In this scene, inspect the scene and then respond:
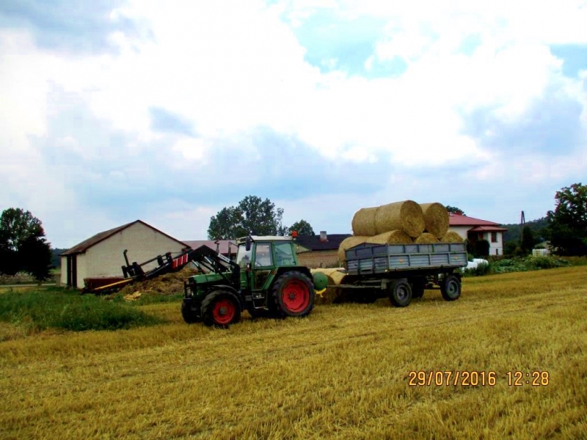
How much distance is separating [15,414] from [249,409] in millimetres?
2326

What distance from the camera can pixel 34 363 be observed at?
25.2ft

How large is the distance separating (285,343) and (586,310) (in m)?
6.27

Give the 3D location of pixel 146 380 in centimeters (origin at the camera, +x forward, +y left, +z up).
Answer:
(637, 179, -195)

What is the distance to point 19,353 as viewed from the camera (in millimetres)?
8289

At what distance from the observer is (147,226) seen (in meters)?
33.1

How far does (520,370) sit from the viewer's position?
6.03 meters

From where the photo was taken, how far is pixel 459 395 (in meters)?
5.24

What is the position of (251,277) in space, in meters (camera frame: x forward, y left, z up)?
(11.46, 0.92, -1.26)

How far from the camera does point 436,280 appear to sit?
1488 cm

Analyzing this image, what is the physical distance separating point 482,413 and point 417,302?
10.2m

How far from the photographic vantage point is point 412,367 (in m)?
6.35

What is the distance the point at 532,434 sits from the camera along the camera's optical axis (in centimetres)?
425

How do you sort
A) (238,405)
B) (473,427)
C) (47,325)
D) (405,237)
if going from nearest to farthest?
(473,427)
(238,405)
(47,325)
(405,237)

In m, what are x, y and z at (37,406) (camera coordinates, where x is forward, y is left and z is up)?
(5.44, 2.66, -1.94)

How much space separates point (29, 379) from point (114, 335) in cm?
301

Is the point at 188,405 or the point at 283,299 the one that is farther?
the point at 283,299

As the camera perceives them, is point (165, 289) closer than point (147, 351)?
No

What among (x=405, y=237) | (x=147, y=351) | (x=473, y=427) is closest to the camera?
(x=473, y=427)

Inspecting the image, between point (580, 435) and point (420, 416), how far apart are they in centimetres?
124

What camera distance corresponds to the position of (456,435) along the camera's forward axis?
4.26 metres

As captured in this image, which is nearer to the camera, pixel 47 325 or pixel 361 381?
pixel 361 381

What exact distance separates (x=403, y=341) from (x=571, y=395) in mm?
3100
